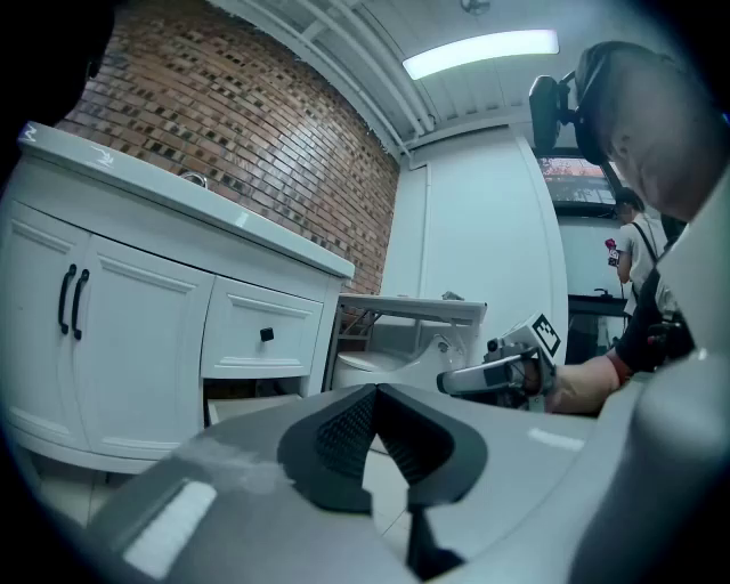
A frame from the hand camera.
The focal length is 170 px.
Work out how far point x=516, y=218 is from point x=299, y=281.
[A] 98in [B] 55in [C] 176in
Answer:
[B]
Who's closer to the camera, point x=366, y=161 or point x=404, y=372?
[A] point x=404, y=372 [B] point x=366, y=161
Answer:
[A]
Given point x=299, y=281 and point x=394, y=137, return the one farther from the camera.
[A] point x=299, y=281 [B] point x=394, y=137
Answer:
[B]
How far is point x=453, y=171 from where the picture was taken?
[A] 102in [B] 50in [C] 71in [D] 35in
Answer:
[B]
Please tell me the depth of point x=516, y=218 as seen from the camera.
[A] 274in [B] 139in [C] 36in [D] 71in
Answer:
[C]
